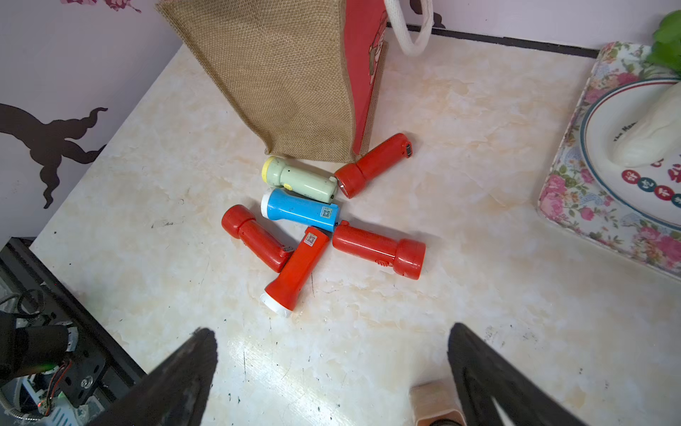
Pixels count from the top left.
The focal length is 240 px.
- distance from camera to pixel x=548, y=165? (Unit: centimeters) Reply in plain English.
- Pixel x=548, y=165 has a depth from the camera of 33.4 centimeters.
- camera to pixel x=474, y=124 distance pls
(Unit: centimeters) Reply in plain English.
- From where the picture was taken, pixel x=474, y=124 is about 37.8 centimeters away.
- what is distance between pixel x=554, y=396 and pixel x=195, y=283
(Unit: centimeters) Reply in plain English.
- Pixel x=195, y=283 lies at a distance from pixel x=554, y=396 of about 48.7 centimeters.
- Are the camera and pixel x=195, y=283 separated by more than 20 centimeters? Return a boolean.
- True
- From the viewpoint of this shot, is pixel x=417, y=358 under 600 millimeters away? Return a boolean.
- True
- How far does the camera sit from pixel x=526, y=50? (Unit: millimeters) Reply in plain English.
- From the lens, pixel x=526, y=50 is about 401 millimeters away.
